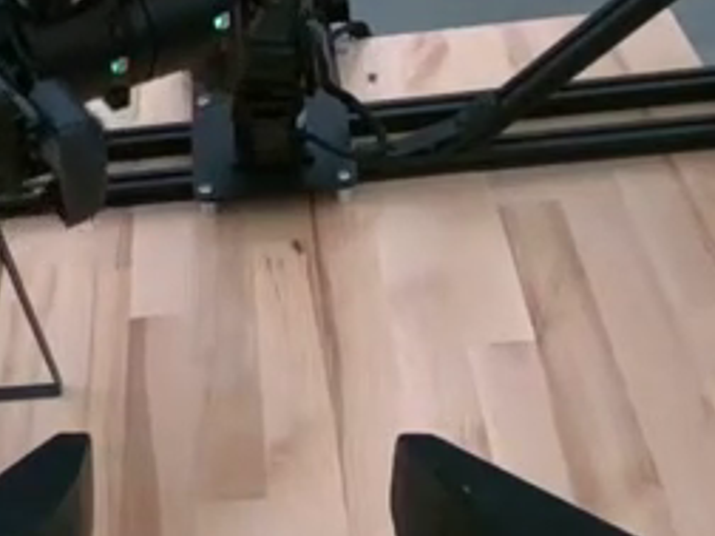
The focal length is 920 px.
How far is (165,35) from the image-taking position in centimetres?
43.1

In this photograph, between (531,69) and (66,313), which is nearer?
(66,313)

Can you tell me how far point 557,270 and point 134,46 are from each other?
38.0 centimetres

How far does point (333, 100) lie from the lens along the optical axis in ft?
2.470

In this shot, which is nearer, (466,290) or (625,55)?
(466,290)

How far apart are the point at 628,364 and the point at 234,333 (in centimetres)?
26.1

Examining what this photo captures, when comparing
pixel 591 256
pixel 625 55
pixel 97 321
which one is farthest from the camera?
pixel 625 55

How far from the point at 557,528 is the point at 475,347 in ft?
1.869

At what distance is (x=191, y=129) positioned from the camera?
0.773 meters

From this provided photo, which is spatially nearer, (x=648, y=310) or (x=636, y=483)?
(x=636, y=483)

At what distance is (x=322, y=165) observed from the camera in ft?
2.386

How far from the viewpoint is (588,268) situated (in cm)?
69.8

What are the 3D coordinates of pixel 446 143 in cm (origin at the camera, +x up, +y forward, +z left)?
(9.6, 74.6, -6.4)

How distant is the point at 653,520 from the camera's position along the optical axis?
56.8 cm

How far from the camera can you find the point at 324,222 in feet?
2.379

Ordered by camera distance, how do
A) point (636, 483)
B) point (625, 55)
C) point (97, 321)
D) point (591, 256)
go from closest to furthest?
point (636, 483) < point (97, 321) < point (591, 256) < point (625, 55)

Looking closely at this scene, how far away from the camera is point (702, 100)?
0.803m

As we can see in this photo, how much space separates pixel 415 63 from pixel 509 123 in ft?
0.500

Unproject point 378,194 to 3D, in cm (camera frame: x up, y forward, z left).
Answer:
(5.7, 74.7, -1.3)

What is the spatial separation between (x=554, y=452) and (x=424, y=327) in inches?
4.81

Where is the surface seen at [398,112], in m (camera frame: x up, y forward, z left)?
(0.127, 0.783, -0.029)

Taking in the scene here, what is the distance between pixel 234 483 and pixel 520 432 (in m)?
0.183

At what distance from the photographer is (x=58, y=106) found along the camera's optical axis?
0.351 meters
